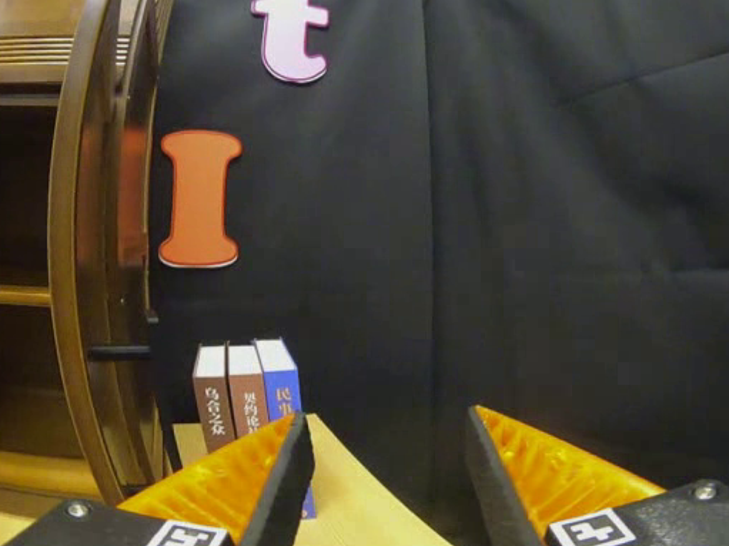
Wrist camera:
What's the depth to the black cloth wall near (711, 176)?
about 21.0 inches
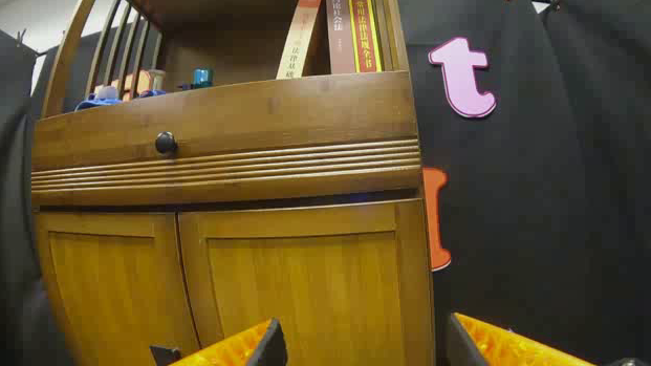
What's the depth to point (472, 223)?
about 34.4 inches
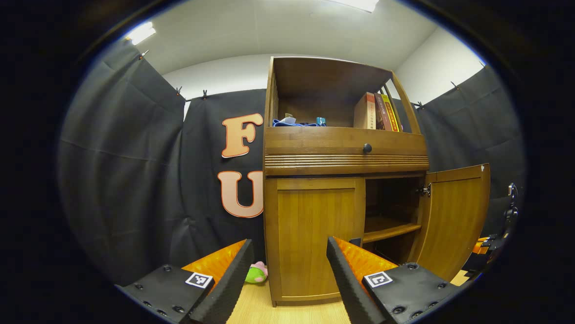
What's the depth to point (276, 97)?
about 28.9 inches
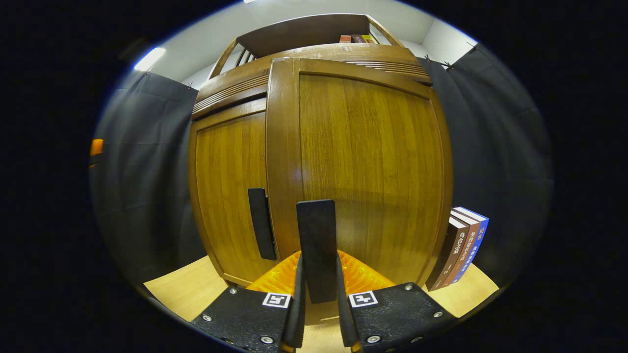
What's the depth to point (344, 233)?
about 7.8 inches
